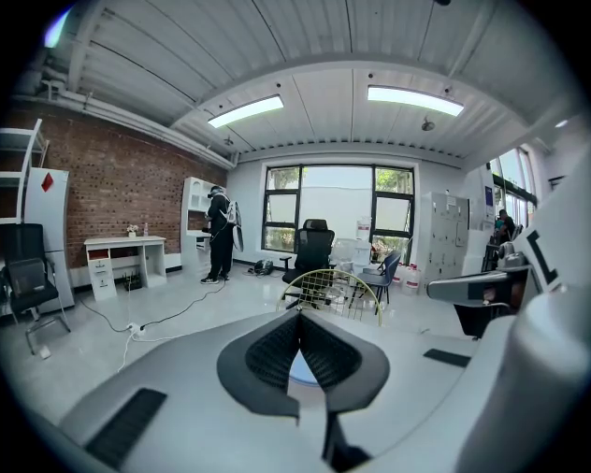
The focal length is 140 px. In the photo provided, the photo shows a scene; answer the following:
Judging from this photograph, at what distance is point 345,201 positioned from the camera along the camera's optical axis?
2.920 metres

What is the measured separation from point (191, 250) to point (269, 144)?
9.053 feet

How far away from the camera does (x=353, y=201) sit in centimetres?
286.6

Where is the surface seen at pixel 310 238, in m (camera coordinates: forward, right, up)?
(1.869, 0.205, -0.031)

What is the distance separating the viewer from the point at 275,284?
7.613 feet

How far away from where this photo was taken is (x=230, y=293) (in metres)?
1.800

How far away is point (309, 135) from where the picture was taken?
2.442 meters

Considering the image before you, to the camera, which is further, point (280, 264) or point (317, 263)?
point (280, 264)

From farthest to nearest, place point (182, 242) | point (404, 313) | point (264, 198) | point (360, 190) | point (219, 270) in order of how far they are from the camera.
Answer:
point (264, 198)
point (360, 190)
point (182, 242)
point (219, 270)
point (404, 313)

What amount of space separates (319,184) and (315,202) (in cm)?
42.1

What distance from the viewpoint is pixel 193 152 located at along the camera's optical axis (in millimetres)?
2413

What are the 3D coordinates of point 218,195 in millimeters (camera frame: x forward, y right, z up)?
(1967, -1170, 624)

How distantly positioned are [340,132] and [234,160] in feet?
8.480

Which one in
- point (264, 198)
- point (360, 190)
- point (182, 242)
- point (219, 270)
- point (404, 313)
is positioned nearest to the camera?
point (404, 313)

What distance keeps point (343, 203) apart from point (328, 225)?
1.927ft

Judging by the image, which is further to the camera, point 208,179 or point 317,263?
point 208,179

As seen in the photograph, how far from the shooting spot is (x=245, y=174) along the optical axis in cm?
336.1

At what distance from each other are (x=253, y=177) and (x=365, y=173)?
2.594m

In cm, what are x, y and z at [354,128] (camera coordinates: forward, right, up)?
(205.5, 103.8, 191.8)

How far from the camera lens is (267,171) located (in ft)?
11.338

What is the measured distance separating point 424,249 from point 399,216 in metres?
0.884

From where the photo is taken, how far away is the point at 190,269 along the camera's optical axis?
2.311 metres

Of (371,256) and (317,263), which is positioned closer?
(317,263)
